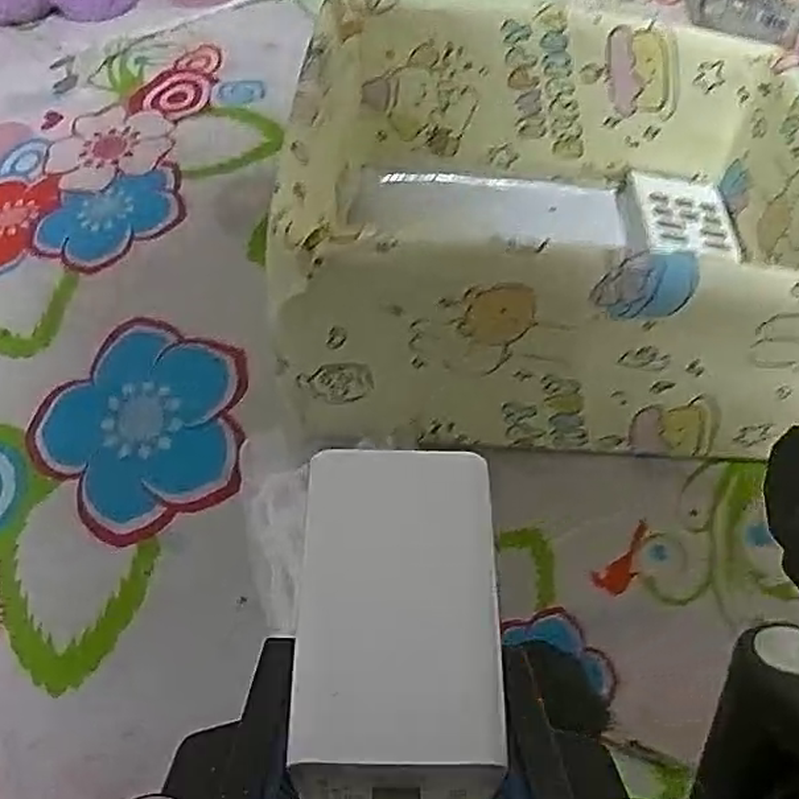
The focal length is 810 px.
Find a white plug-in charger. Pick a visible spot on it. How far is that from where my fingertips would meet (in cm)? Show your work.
Where the fingertips would meet: pixel (383, 664), depth ≈ 13.1 cm
White plug-in charger: pixel (400, 707), depth ≈ 9.0 cm
Ahead = object depth - fingertip depth = 9.0 - 13.1 = -4.1 cm
Right of the fingertips ≈ 0.2 cm
Down from the fingertips ≈ -0.6 cm
Distance = √(ahead² + right² + down²) = √((-4.1)² + 0.2² + (-0.6)²) = 4.1 cm
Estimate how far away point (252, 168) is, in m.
0.370
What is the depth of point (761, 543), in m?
0.271
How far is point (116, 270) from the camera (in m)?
0.333
